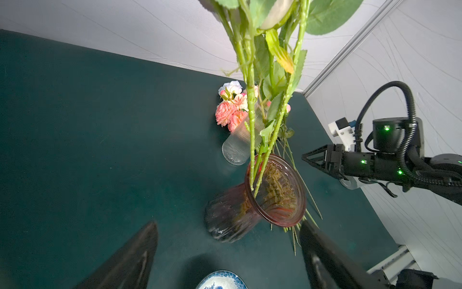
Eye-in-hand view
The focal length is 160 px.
Question: By the rule that equal-sized things look smaller with distance, which of two equal-sized objects at these positions would seem largest, the coral bloom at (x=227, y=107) or the vase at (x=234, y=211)?
Answer: The vase

Question: Sliding a ruler held flat across the picture from its top edge downward, which of the vase or the coral bloom does the ruler reach first?
Answer: The coral bloom

Question: If something moved straight from the lens to each object at the same pace, which trip, to the coral bloom or the vase, would be slower?
Answer: The coral bloom

Question: Measuring distance in pixels from the image's bottom edge, which of the coral bloom or the vase is closer?
Answer: The vase

